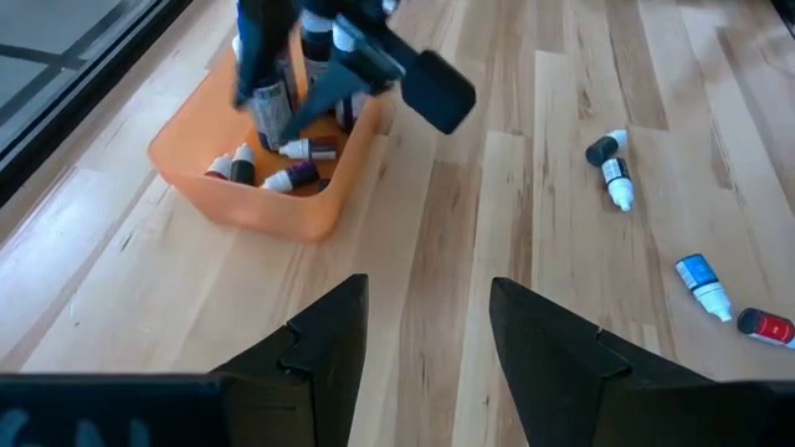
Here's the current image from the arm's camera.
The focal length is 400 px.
Query: Must the end effector translate rightward to align with the orange tray at pixel column 255, row 205? Return a boolean.
Result: False
Query: Is the dark bottle at pixel column 611, row 168 found on the right side of the jaws from the camera's view? Return a boolean.
Result: True
Query: Figure out the distance from the fingertips to the blue bottle at pixel column 703, row 282. Tell me briefly.
Result: Estimated at 270 millimetres.
Query: How far left or right, up or down, and forward or back must the fingertips move to reach the red bottle at pixel column 768, row 325? Reply in plain English.
Result: 236 millimetres to the right, 98 millimetres down and 133 millimetres forward from the fingertips.
Query: How much farther forward along the gripper's pointing direction is the dark bottle at pixel column 611, row 168 than the fingertips? Tell me briefly.
Result: 240 millimetres in the pointing direction.
Query: Would the hand remain short of the orange tray at pixel column 255, row 205 following a 80 millimetres forward move along its axis? Return a boolean.
Result: True
